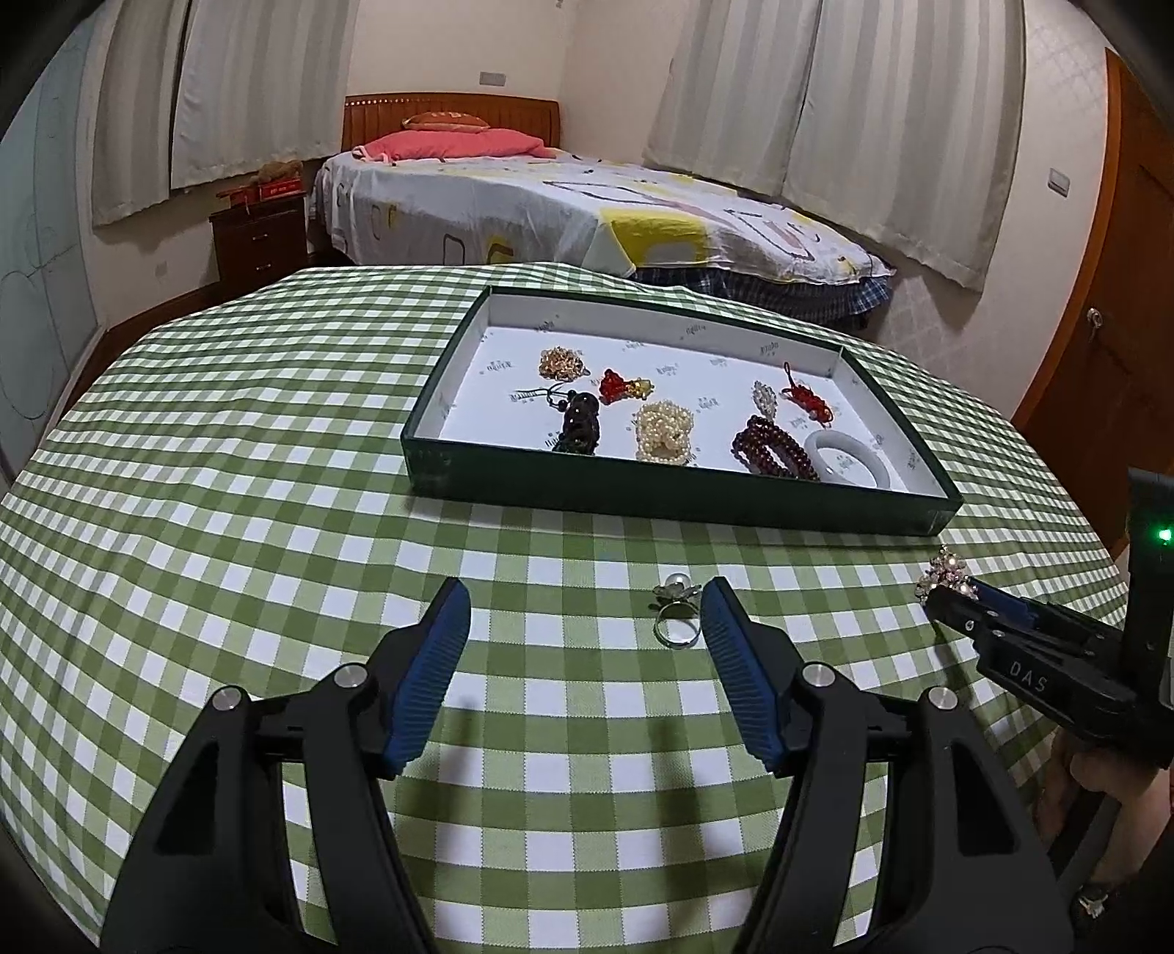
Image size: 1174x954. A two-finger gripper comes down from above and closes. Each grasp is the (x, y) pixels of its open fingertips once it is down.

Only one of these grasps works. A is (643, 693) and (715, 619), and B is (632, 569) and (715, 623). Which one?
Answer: B

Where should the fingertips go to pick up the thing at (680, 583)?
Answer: [[638, 573], [709, 618]]

